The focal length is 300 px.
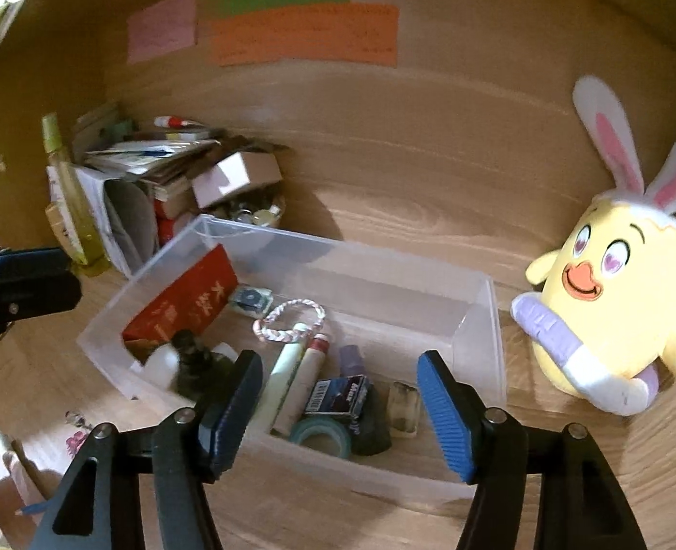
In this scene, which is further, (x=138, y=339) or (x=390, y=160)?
(x=390, y=160)

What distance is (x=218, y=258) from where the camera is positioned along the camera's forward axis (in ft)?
0.845

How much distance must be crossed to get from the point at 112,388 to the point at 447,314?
302 mm

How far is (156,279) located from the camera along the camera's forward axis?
0.206 meters

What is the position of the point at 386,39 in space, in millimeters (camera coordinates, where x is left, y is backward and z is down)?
(-45, -209, -216)

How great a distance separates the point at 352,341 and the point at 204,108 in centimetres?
32.6

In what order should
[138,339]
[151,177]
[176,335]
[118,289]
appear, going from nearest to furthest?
[176,335]
[138,339]
[151,177]
[118,289]

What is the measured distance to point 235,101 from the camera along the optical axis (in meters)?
0.291

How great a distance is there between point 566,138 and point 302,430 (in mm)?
332

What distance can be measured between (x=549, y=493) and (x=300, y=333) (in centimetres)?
19.9

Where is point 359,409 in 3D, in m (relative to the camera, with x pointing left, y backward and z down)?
(-0.013, -0.169, 0.082)

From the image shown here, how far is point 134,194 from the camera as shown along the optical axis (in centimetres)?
25.0

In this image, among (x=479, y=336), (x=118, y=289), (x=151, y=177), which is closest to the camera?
(x=479, y=336)

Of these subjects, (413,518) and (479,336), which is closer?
(413,518)

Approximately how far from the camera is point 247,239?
0.254 meters

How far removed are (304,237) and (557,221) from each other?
0.258 metres

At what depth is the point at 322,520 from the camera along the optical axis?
140 millimetres

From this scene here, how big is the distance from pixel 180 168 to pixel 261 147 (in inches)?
3.55

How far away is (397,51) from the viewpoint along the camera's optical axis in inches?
8.39

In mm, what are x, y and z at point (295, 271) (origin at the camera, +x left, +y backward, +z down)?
(37, -261, -3)

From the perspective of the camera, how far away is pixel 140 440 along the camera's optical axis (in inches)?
2.44

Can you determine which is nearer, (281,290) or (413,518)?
(413,518)

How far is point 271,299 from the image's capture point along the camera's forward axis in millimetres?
270
